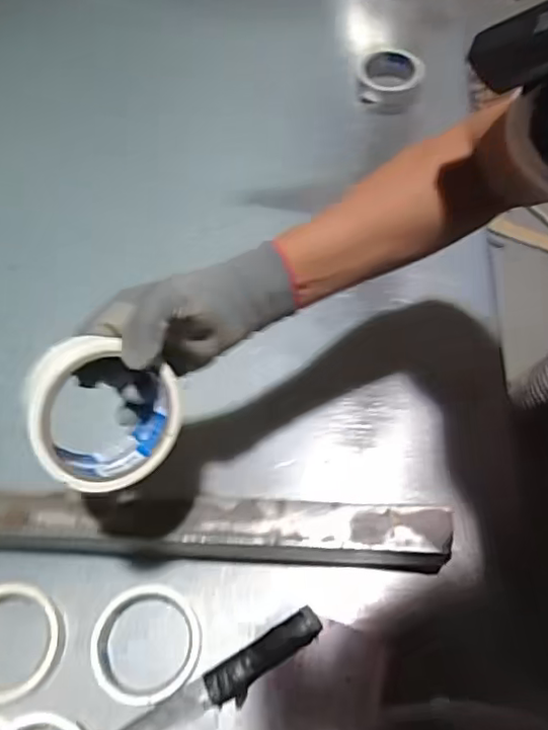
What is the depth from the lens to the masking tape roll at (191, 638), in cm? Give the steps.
Edge pixels: (145, 584), (145, 706)
Actual span across the line of sight ~ 10.6 cm
Span in pixels = 706 - 584 = 122 px
Focal length ~ 620 px
Distance from the camera = focal length * actual span / span in pixels = 620 * 10.6 / 122 = 53.9 cm
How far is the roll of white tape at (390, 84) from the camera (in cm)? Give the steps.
Edge pixels: (356, 76), (424, 76)
Actual span across the line of sight ~ 10.2 cm
Span in pixels = 424 - 356 = 68 px
Distance from the camera = focal length * actual span / span in pixels = 620 * 10.2 / 68 = 93.0 cm
